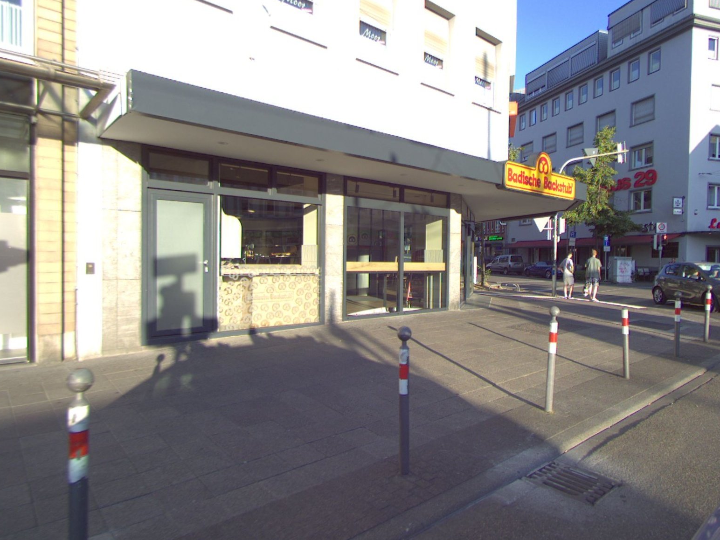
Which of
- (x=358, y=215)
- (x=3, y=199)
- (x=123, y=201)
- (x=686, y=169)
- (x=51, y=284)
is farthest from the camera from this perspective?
(x=686, y=169)

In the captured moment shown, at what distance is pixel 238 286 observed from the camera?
25.4ft

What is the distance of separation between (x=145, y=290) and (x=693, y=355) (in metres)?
8.20

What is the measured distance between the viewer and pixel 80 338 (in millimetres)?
6049

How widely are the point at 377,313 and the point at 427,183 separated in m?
2.85

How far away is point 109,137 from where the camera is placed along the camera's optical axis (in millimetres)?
6169

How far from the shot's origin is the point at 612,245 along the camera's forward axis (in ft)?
114

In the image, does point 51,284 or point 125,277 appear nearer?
point 51,284

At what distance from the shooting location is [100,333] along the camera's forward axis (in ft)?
20.3

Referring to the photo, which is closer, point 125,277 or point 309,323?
point 125,277

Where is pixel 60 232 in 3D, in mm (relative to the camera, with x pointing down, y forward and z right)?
(-457, 5933, -3771)

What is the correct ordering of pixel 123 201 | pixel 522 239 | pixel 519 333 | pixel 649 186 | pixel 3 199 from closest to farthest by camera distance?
pixel 123 201
pixel 3 199
pixel 519 333
pixel 649 186
pixel 522 239

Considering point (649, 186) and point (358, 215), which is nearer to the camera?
point (358, 215)

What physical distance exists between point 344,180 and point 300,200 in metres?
1.03

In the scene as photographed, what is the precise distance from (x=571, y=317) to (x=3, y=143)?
36.0ft

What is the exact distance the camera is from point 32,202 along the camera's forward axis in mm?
5921

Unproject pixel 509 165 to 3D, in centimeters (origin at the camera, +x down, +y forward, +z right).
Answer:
(-200, 914, 298)

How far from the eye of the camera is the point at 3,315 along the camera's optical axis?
5.83 m

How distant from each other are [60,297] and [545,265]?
34.7 meters

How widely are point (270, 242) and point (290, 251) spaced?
10.9m

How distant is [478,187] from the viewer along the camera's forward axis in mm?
10090

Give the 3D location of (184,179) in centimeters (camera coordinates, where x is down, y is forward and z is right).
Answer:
(-148, 798, -299)

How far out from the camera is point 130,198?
6353 mm
